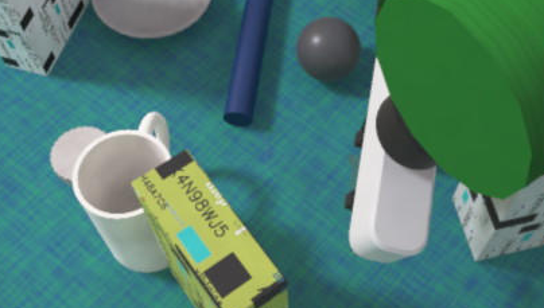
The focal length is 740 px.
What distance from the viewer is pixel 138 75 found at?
664 mm

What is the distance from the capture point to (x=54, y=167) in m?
0.611

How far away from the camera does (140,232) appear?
1.672 ft

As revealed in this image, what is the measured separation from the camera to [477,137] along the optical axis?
0.842 feet

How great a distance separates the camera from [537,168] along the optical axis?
0.242 m

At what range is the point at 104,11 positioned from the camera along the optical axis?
678 mm

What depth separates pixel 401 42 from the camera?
0.881 feet

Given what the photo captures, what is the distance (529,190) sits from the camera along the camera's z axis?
0.458 metres
